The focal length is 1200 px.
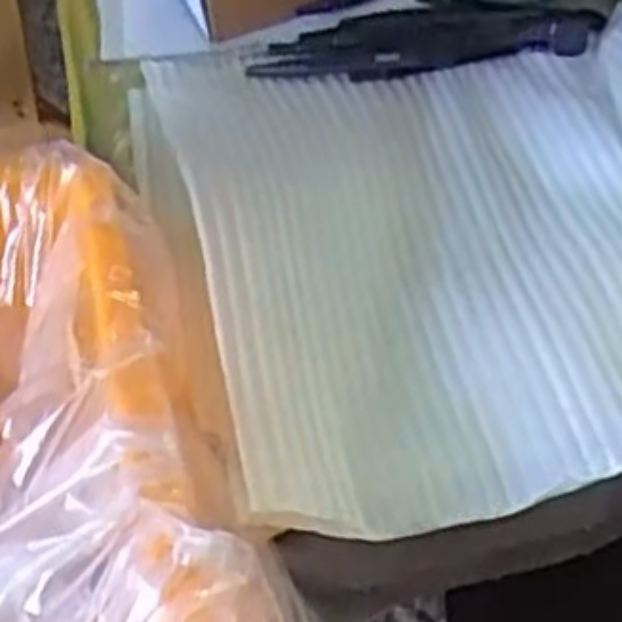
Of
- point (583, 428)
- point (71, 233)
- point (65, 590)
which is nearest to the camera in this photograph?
point (65, 590)

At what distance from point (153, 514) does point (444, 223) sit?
0.181 metres

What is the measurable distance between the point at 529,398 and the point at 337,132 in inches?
6.43

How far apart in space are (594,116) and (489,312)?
112 mm

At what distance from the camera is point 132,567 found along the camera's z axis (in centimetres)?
35.7

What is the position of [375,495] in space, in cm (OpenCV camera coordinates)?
(2.1, 6.1, 39.9)

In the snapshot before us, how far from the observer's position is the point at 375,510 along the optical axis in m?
0.396

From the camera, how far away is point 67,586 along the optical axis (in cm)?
36.8

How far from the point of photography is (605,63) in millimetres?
529

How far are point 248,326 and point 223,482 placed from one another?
56mm

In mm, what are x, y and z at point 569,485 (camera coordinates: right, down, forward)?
(84, 57, 395)

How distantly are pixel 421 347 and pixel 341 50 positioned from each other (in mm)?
175

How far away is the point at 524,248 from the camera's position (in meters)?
0.468

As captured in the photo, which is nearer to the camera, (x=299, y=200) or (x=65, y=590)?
(x=65, y=590)

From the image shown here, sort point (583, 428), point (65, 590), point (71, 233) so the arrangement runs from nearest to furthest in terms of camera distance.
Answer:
point (65, 590)
point (583, 428)
point (71, 233)

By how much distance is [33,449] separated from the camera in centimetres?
41.2

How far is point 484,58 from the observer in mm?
552

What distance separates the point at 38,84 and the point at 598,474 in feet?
2.092

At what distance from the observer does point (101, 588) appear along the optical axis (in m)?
0.358

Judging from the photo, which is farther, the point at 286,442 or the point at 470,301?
the point at 470,301

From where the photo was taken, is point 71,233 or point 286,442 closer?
point 286,442

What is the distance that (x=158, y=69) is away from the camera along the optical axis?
552 millimetres

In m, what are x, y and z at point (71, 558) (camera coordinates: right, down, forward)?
(-0.074, 0.076, 0.368)
